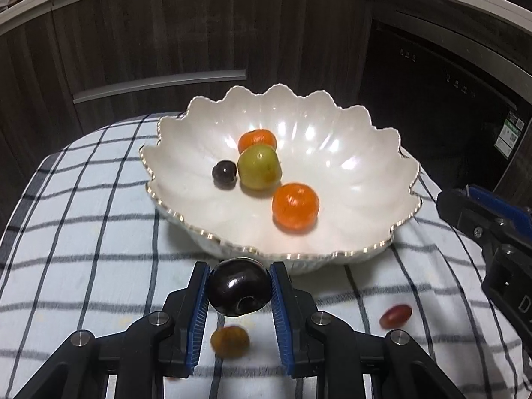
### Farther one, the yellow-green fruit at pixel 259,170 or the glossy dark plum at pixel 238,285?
The yellow-green fruit sits farther back.

